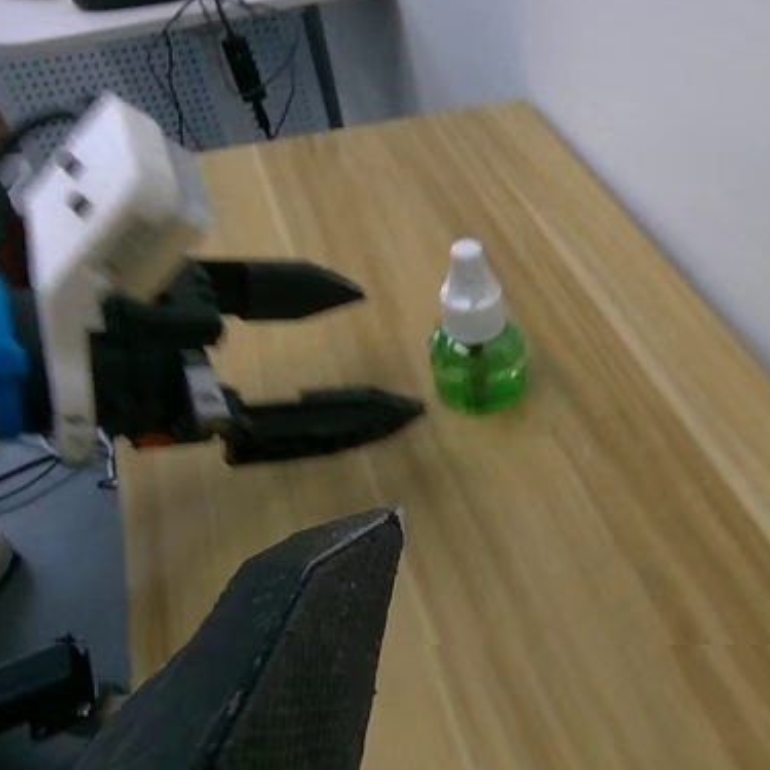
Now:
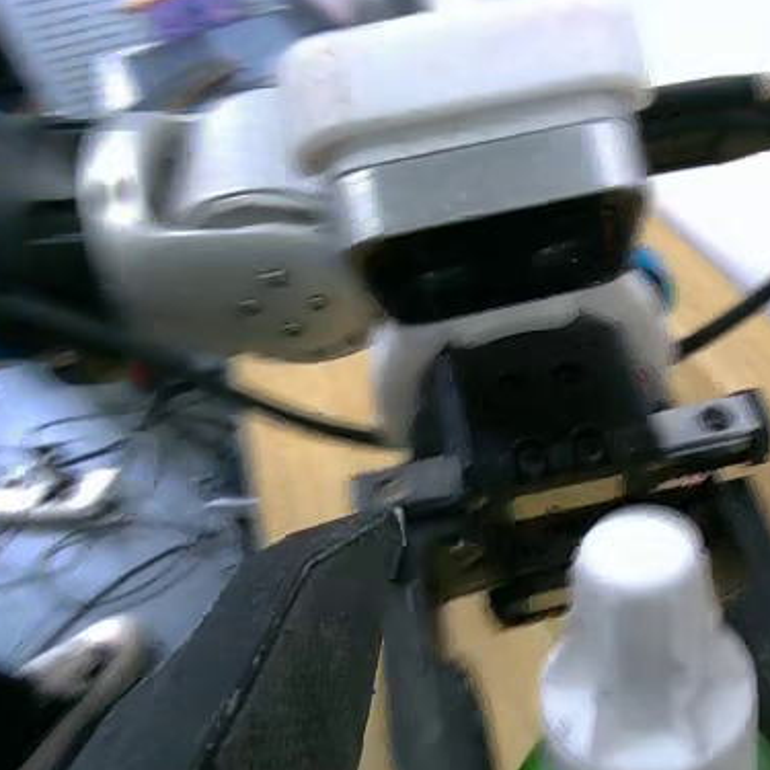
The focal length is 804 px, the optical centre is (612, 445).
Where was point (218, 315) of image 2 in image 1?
moved
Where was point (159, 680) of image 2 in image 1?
on the gripper
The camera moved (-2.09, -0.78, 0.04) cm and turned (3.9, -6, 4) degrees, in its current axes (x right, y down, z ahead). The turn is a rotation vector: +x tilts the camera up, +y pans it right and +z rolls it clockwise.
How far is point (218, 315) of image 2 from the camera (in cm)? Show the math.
Match in image 1: it moved, so can't triangulate
Depth by eye ~ 19.8 cm
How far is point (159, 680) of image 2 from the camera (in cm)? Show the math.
Match in image 1: it moves with the camera, so can't triangulate
Depth by eye ~ 6.5 cm
